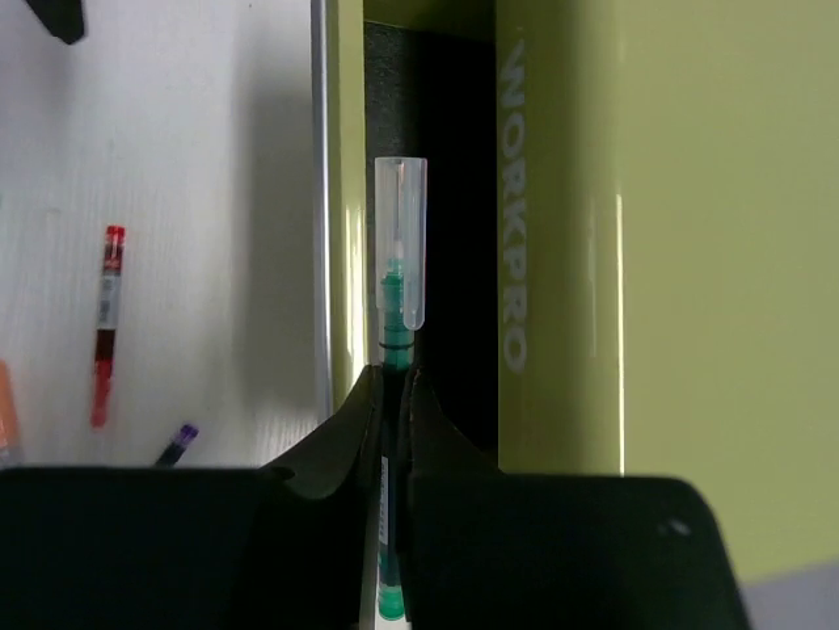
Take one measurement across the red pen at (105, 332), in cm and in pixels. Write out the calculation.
True size ≈ 11.4 cm
Opposite edges: (97, 428), (115, 226)
Apparent size = sqrt((115 - 97)^2 + (428 - 226)^2) = 203 px
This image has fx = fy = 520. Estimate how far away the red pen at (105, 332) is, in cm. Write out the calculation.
Depth = focal length * true size / apparent size = 520 * 11.4 / 203 = 29.2 cm
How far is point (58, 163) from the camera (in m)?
0.283
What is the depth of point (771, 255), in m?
0.188
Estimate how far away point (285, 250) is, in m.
0.327
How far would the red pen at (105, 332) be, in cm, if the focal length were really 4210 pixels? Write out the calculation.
Depth = focal length * true size / apparent size = 4210 * 11.4 / 203 = 236.4 cm
